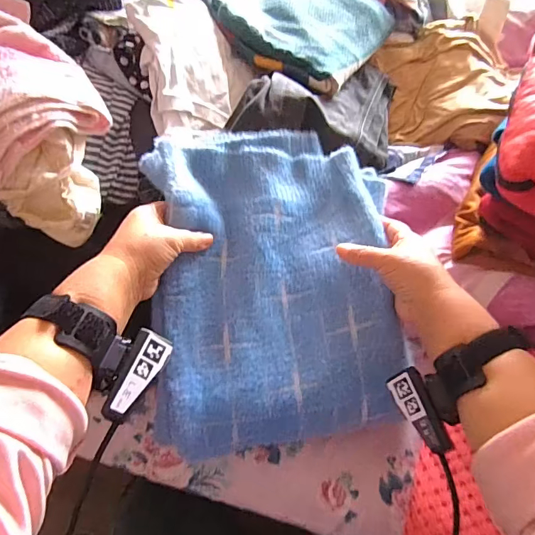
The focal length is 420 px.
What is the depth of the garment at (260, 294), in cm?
43.1
